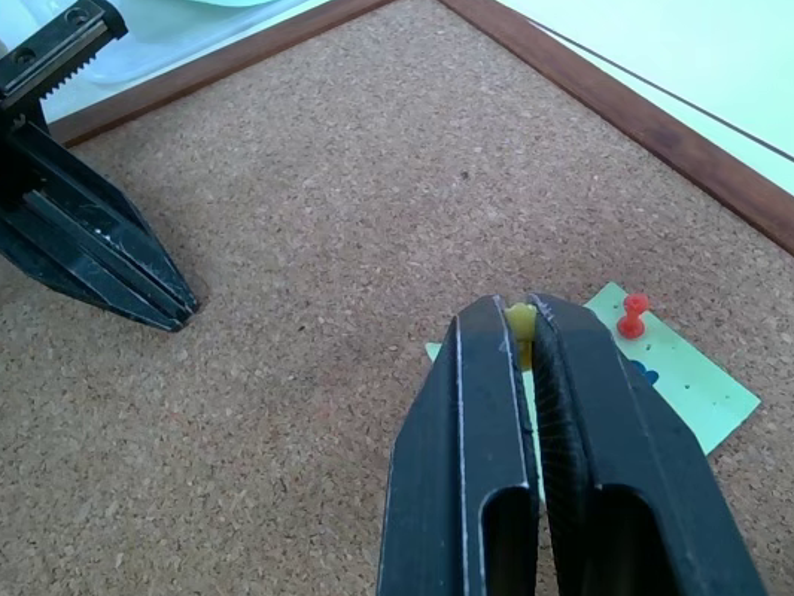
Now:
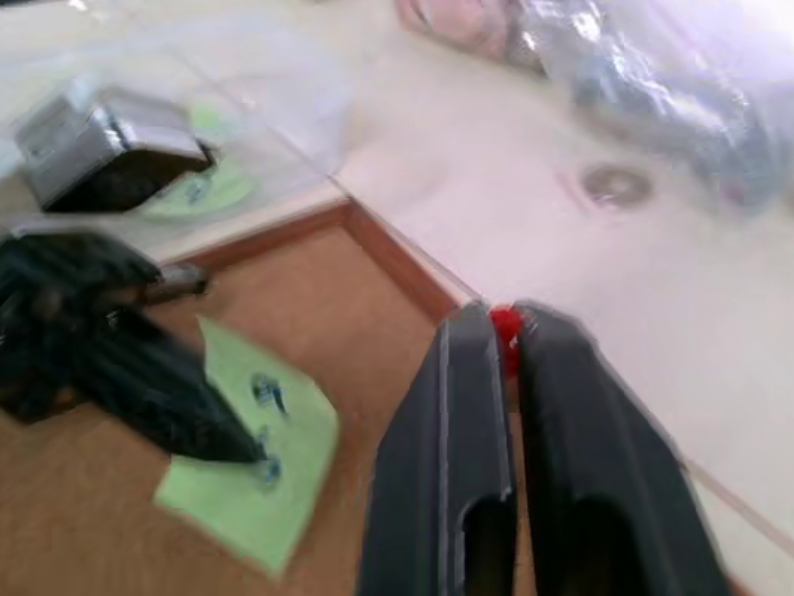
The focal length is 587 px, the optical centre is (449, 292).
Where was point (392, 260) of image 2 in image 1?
[481, 20]
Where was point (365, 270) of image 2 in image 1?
[449, 35]
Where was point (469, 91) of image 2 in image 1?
out of view
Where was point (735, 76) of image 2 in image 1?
out of view
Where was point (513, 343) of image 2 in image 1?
on the gripper
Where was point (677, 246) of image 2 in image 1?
out of view
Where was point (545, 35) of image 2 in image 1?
out of view
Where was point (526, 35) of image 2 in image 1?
out of view
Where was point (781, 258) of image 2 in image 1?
out of view
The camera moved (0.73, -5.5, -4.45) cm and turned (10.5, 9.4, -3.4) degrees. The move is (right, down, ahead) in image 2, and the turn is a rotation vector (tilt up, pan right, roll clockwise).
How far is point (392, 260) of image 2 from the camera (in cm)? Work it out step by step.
Same point in image 1: (481, 20)
Lens distortion: small
With the camera's turn undone = (481, 20) rotated by (-10.5, -9.4, 3.4) degrees = (397, 141)
Disparity in y = 141 - 260 = -119 px
Pixels from centre = 141 - 292 = -151 px
Depth = (focal length × move down - pixels from centre × move ahead) / disparity = (587 × (-5.5) - (-151) × (-4.45)) / (-119) = (-3228.5 - 671.95) / (-119) = -3900.45 / (-119) = 32.8 cm
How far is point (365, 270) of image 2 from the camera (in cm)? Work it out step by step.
Same point in image 1: (449, 35)
Lens distortion: small
With the camera's turn undone = (449, 35) rotated by (-10.5, -9.4, 3.4) degrees = (366, 151)
Disparity in y = 151 - 270 = -119 px
Pixels from centre = 151 - 292 = -141 px
Depth = (focal length × move down - pixels from centre × move ahead) / disparity = (587 × (-5.5) - (-141) × (-4.45)) / (-119) = (-3228.5 - 627.45) / (-119) = -3855.95 / (-119) = 32.4 cm
